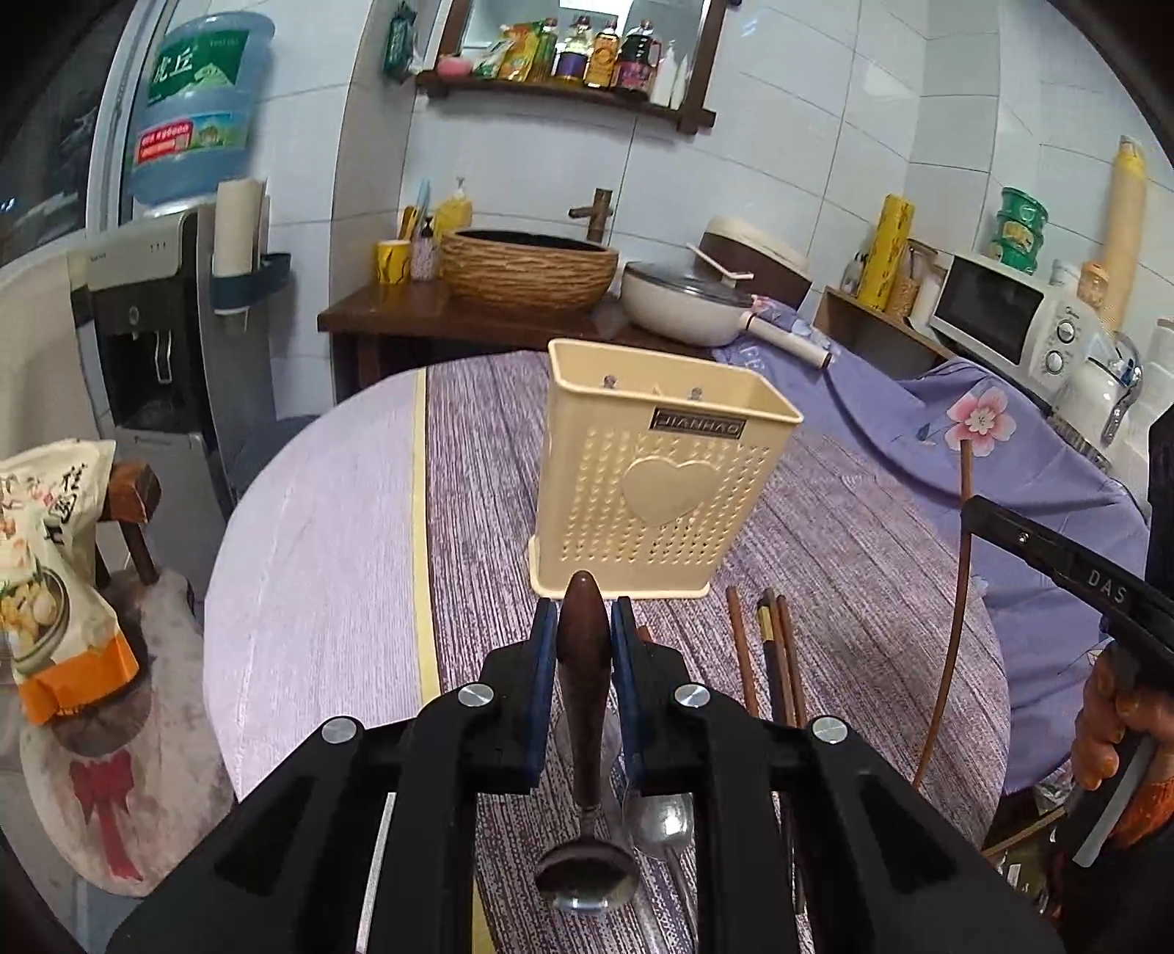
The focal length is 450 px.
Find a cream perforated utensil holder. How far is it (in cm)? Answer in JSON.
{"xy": [662, 452], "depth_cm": 23.5}
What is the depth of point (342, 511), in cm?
32.2
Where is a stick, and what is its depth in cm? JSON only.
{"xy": [731, 591], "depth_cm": 32.7}
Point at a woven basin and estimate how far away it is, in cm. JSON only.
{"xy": [511, 269], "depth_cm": 73.9}
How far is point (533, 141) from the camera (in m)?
0.900
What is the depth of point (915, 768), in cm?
20.9
